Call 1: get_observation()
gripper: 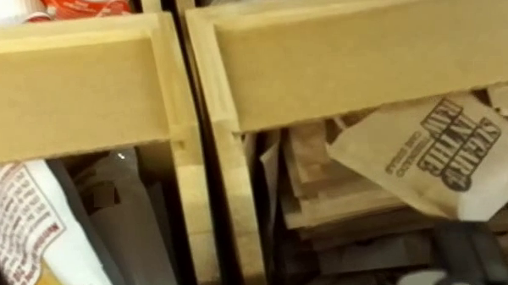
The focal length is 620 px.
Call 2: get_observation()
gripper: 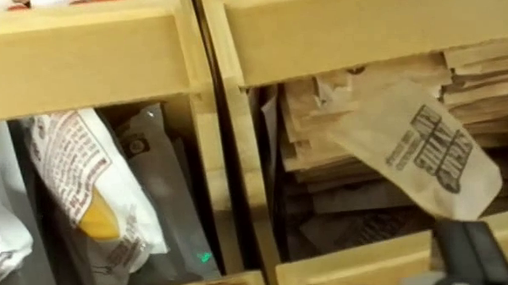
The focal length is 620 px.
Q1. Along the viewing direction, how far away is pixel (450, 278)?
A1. ~12.4 cm.

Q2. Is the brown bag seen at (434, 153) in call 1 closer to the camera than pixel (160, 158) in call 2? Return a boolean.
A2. True

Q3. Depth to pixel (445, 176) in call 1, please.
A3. ~18.0 cm.

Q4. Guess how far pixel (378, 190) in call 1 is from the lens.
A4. ~22.1 cm.

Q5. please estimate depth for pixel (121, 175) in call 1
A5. ~24.3 cm.

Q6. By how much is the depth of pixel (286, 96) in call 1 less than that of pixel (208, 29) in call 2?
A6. 8.3 cm.

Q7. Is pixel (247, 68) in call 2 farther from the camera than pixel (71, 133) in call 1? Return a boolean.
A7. True

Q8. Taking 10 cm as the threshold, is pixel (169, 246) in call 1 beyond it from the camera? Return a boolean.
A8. True

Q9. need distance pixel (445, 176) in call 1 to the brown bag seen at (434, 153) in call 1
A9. ~0.9 cm.

